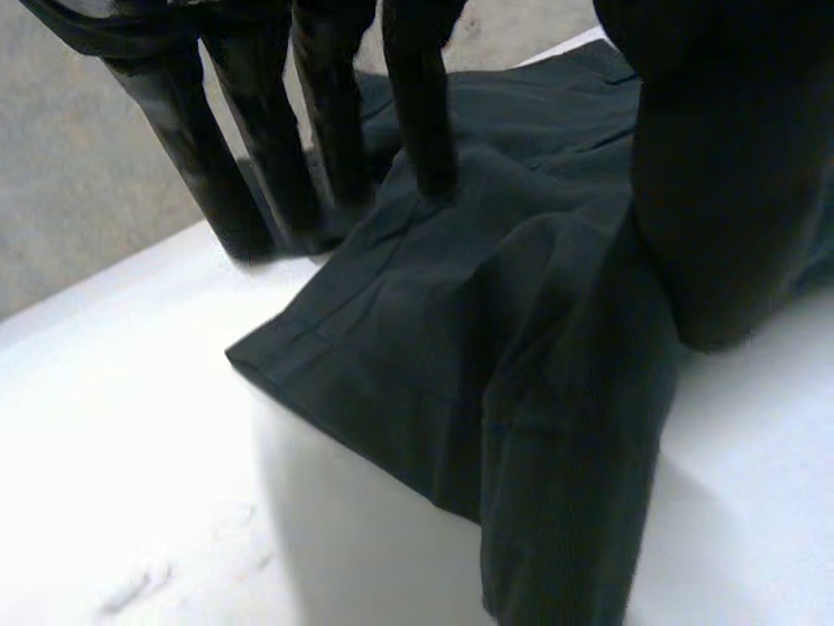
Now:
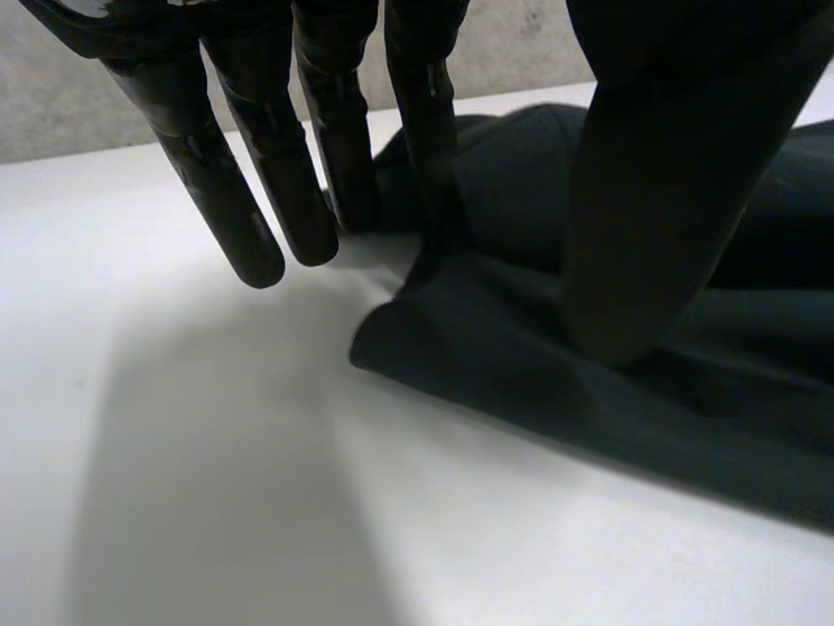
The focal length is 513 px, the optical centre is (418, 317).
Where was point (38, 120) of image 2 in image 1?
[158, 214]
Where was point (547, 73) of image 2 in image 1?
[498, 61]
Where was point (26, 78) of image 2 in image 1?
[146, 190]
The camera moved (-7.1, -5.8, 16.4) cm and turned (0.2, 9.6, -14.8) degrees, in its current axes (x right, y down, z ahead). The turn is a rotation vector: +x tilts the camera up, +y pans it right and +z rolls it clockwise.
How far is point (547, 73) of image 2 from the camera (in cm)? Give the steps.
Match in image 1: (498, 61)
Lens distortion: small
Without the rotation = (498, 61) rotated by (-0.2, -9.6, 14.8) degrees = (473, 86)
Parallax in x = 473 - 547 = -74 px
Pixels from centre = 473 - 418 = 55 px
Depth = (focal length · move right - pixels from centre · move ahead) / parallax = (513 · (-7.1) - 55 · 16.4) / (-74) = (-3642.3 - 902) / (-74) = -4544.3 / (-74) = 61.4 cm
